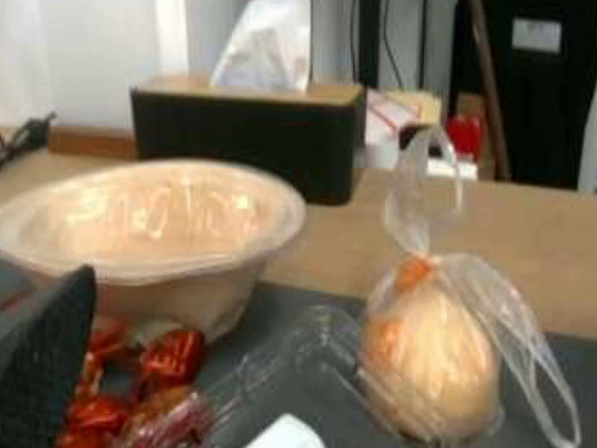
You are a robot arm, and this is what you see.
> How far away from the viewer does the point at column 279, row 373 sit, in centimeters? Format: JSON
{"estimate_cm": 38.4}
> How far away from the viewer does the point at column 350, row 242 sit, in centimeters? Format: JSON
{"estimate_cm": 55.2}
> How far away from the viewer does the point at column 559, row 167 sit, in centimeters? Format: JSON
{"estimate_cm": 253.8}
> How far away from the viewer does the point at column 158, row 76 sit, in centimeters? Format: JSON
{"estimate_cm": 69.6}
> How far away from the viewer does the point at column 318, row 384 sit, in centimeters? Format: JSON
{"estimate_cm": 37.7}
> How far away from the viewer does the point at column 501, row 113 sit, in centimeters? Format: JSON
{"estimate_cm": 255.4}
